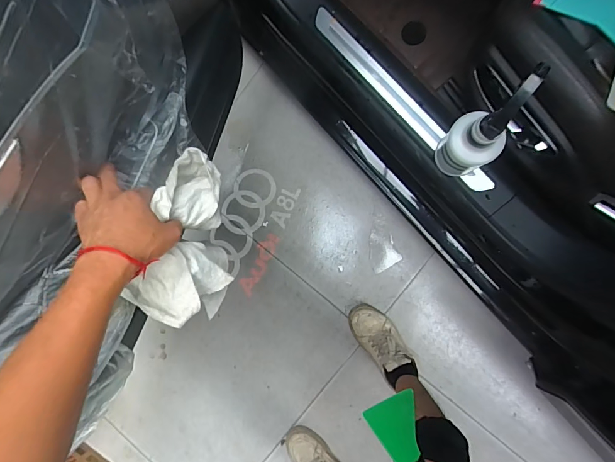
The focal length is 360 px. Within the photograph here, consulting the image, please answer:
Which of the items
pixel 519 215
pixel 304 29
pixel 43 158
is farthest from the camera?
pixel 304 29

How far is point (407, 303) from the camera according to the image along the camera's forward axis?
3.545 ft

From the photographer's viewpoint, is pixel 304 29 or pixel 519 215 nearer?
pixel 519 215

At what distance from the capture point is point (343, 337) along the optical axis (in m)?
1.111

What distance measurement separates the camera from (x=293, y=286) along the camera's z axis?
1.138 metres

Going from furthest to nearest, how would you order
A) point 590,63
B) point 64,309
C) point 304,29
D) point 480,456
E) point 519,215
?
1. point 480,456
2. point 304,29
3. point 519,215
4. point 590,63
5. point 64,309

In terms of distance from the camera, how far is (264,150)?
1.161m

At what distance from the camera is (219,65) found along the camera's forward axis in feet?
1.986

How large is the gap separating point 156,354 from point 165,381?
3.59 inches

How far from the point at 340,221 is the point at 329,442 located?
674mm

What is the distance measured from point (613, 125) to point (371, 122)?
412 mm

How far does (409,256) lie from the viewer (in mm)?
1092

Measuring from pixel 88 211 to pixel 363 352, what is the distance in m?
0.871

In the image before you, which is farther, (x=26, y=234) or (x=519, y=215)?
(x=519, y=215)

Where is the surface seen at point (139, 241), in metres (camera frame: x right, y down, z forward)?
(-0.183, 0.011, 0.398)

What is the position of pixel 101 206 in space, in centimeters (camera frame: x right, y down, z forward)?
(-24.4, -2.9, 43.2)

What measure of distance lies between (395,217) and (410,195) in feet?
0.831

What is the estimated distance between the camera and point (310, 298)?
113.1cm

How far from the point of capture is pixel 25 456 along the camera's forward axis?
259 mm

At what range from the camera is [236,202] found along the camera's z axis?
1.154 meters

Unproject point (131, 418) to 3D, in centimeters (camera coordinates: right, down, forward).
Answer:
(-58.2, 62.0, 120.4)

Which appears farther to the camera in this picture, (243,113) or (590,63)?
(243,113)

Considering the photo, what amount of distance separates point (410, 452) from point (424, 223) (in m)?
0.508
